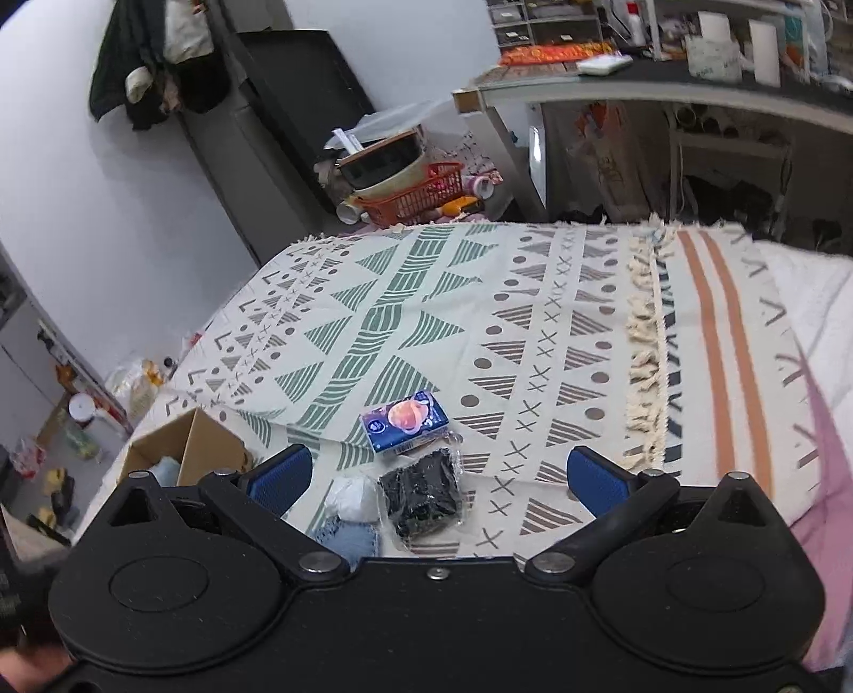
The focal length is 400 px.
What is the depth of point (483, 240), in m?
0.57
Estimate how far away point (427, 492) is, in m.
0.30
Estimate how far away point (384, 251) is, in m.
0.64
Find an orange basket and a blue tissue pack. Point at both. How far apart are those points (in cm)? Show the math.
Orange basket: pixel (442, 186), depth ~ 69.6 cm
Blue tissue pack: pixel (398, 427), depth ~ 34.7 cm
Gap in the image plane ~ 37.6 cm
Depth gap = 69.6 - 34.7 = 34.9 cm
Total distance = sqrt(gap in the image plane**2 + depth gap**2) = sqrt(37.6**2 + 34.9**2) = 51.3 cm
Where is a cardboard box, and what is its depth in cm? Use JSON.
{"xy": [193, 438], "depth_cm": 33.3}
